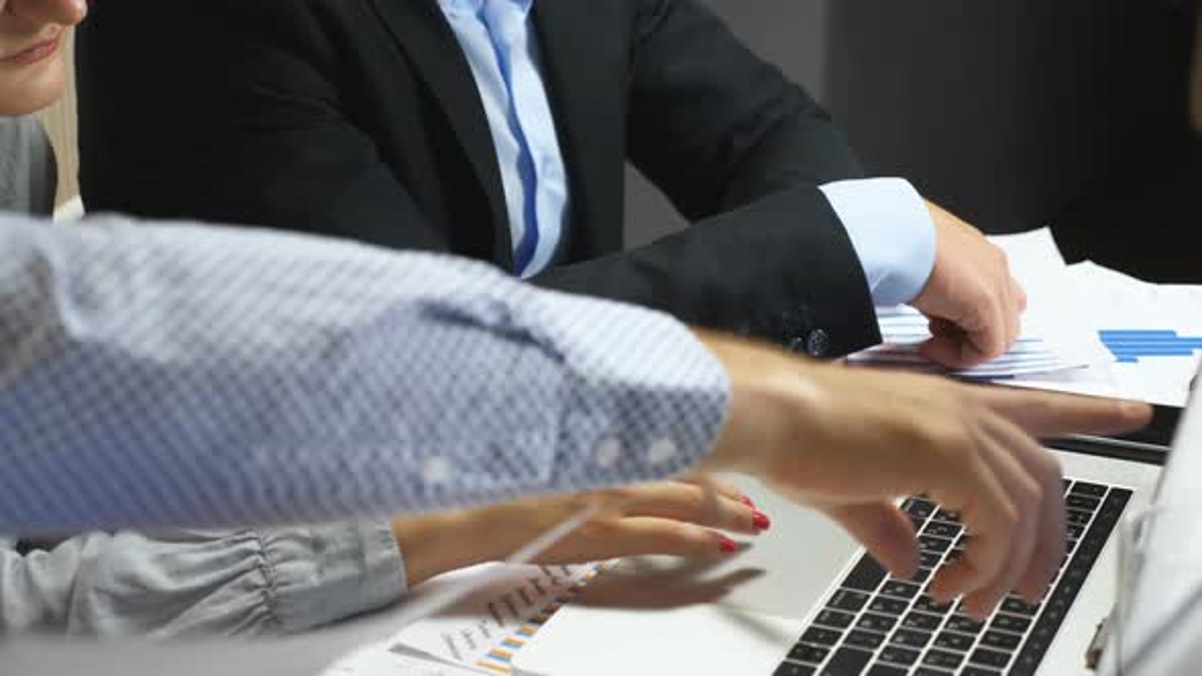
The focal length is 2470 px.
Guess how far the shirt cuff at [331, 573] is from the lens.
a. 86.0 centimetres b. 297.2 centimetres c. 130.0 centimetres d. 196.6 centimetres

c. 130.0 centimetres

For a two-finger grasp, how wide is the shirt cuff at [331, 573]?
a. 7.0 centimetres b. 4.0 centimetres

a. 7.0 centimetres

